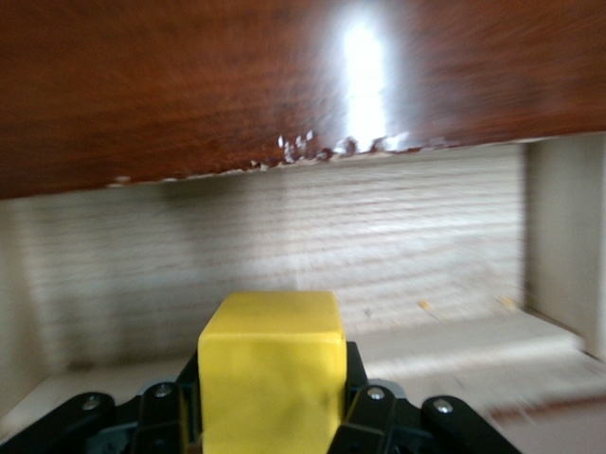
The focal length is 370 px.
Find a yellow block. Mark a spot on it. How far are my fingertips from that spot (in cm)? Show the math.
Where the fingertips would meet: at (281, 361), depth ≈ 16.4 cm
Yellow block: at (272, 349), depth ≈ 11.9 cm
Forward = object depth − fingertip depth = 11.9 − 16.4 = -4.5 cm
Right of the fingertips ≈ 0.0 cm
Down from the fingertips ≈ -2.0 cm
Straight-line distance = √(forward² + right² + down²) = √((-4.5)² + 0.0² + (-2.0)²) = 4.9 cm
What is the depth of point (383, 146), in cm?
12.6
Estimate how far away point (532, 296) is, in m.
0.24
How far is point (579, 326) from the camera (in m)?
0.20
